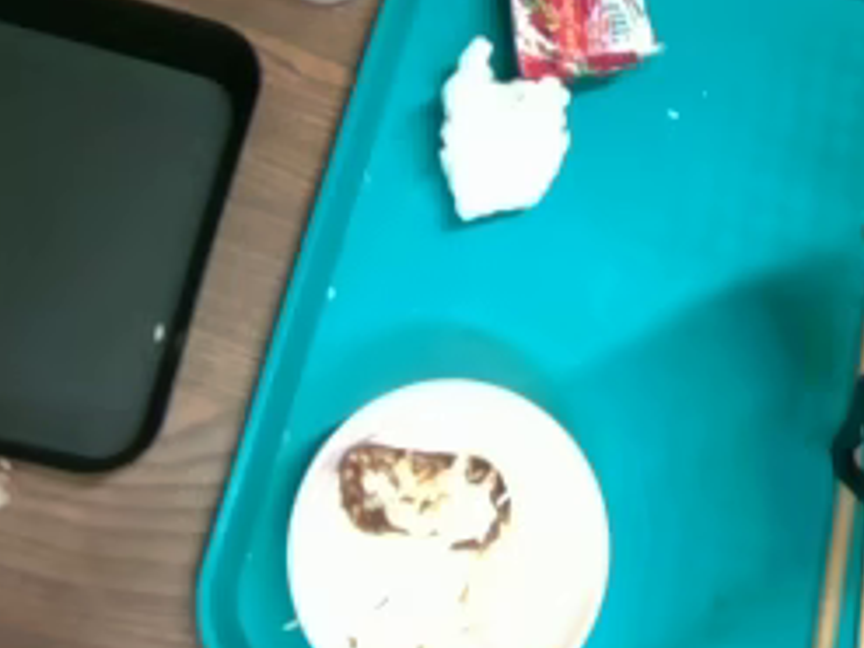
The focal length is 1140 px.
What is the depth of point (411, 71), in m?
0.53
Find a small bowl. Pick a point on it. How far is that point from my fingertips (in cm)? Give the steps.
Where the fingertips would meet: pixel (516, 560), depth ≈ 9.5 cm
Small bowl: pixel (372, 579), depth ≈ 43.3 cm
Ahead = object depth - fingertip depth = 43.3 - 9.5 = 33.8 cm
Right of the fingertips ≈ -5.8 cm
Down from the fingertips ≈ 12.7 cm
Distance = √(ahead² + right² + down²) = √(33.8² + (-5.8)² + 12.7²) = 36.6 cm
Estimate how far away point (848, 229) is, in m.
0.56
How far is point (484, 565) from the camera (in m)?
0.44
